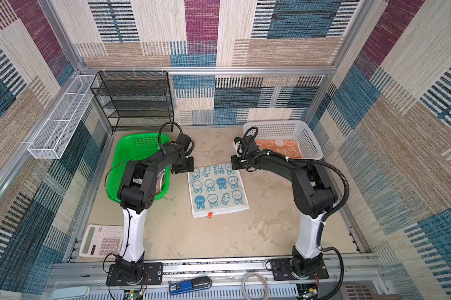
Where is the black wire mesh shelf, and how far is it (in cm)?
(133, 100), 111.6 cm
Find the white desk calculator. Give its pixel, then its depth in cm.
(98, 240), 80.9 cm
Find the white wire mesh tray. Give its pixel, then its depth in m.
(52, 139), 0.719 m
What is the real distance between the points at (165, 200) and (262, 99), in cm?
75.3
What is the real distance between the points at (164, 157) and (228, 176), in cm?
43.5
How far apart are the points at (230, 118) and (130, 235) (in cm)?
86.2
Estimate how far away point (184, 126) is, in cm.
125.9
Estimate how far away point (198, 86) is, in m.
1.060
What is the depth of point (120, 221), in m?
0.604
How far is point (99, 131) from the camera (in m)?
1.153
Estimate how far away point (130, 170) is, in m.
0.581
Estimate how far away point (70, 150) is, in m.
0.889
